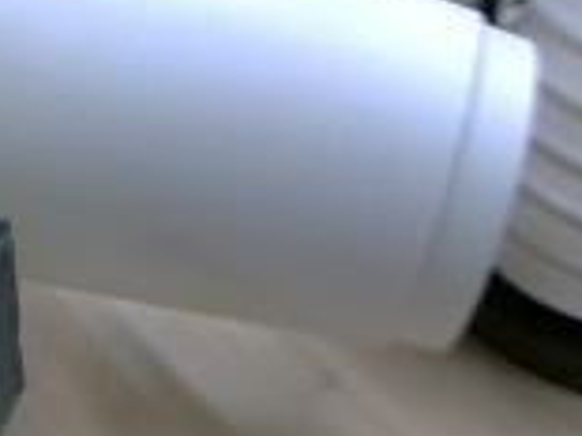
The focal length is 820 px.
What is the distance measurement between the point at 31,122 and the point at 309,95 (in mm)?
45

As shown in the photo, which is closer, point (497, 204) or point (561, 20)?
point (497, 204)

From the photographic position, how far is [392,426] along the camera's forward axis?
202 mm

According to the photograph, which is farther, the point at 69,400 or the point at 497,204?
the point at 69,400

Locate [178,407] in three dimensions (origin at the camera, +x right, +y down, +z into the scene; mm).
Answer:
(-28, 47, 203)

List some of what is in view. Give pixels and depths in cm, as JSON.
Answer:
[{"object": "cup", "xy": [170, 118], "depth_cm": 13.1}]

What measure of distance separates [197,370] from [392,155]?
102 mm

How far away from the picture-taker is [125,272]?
0.475ft

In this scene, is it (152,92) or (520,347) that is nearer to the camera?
(152,92)

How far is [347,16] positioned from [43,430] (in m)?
0.12

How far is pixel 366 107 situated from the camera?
13.5 cm

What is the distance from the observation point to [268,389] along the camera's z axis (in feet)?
0.69

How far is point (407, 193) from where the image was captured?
0.14 metres

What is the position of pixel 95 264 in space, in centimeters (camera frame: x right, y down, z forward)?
(-3.5, 0.8, 14.4)

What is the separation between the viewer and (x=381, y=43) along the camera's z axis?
13.8cm

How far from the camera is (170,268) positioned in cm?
14.3

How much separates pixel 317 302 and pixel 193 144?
0.04 metres

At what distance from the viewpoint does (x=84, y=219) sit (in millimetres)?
138
